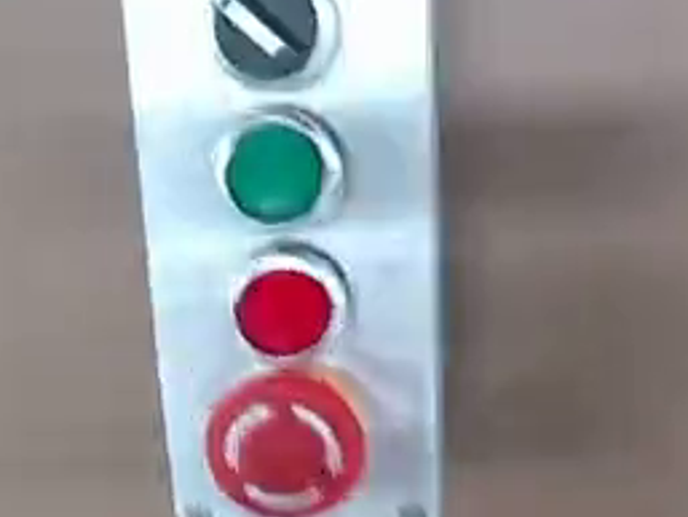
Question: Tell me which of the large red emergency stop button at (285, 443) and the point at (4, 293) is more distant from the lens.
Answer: point at (4, 293)

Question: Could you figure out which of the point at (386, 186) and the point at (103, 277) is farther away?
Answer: point at (103, 277)

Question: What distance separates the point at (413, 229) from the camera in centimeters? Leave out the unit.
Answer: 25.0

